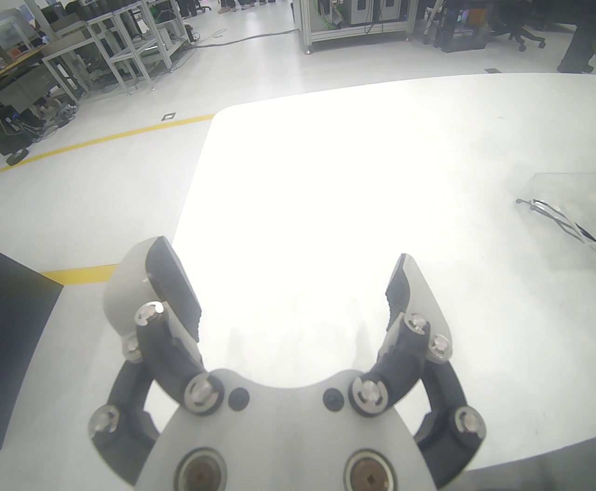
Query: Do you think pixel <206, 439> or pixel <238, 122> is closer to the camera?
A. pixel <206, 439>
B. pixel <238, 122>
Result: A.
Query: Do you think pixel <147, 228> or pixel <383, 324> is closer to the camera?
A. pixel <147, 228>
B. pixel <383, 324>
Result: B.
Query: Do you think pixel <223, 157> or pixel <343, 62> is closer to the camera?
A. pixel <343, 62>
B. pixel <223, 157>
Result: B.
Query: How far does pixel <206, 439> sit from pixel <238, 122>?
A. 19.0 inches
B. 31.1 inches
C. 50.8 inches
Result: A.
Query: What's the depth of pixel <382, 73> in this frame?
A. 19.1 inches
B. 77.2 inches
C. 38.4 inches
Result: B.
Query: Pixel <383, 324> and pixel <147, 228>: distance?
A. 28.0 inches
B. 6.4 inches
C. 13.4 inches
D. 58.5 inches
Result: D.
